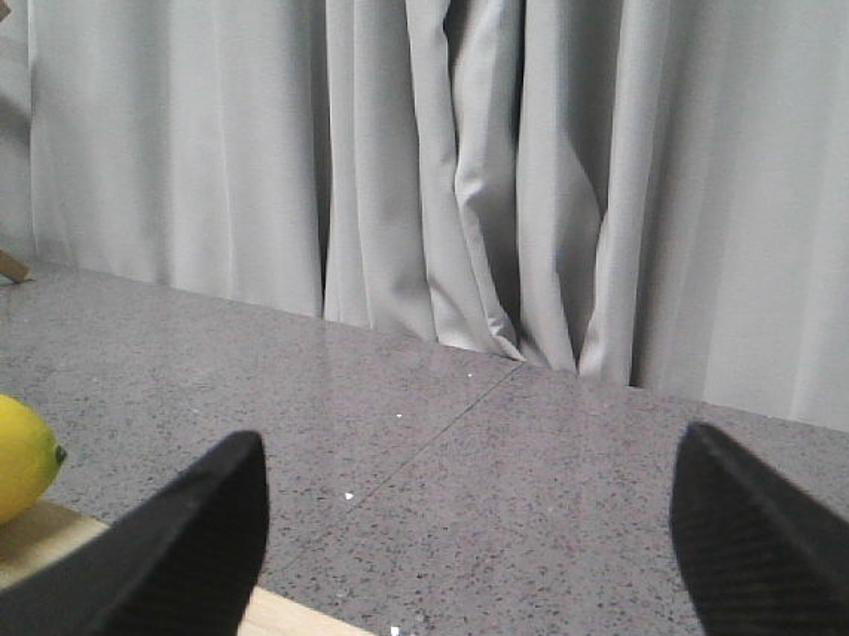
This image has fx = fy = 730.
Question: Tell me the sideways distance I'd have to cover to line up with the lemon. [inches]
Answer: Left 7.0in.

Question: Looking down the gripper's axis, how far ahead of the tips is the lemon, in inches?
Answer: 6.1in.

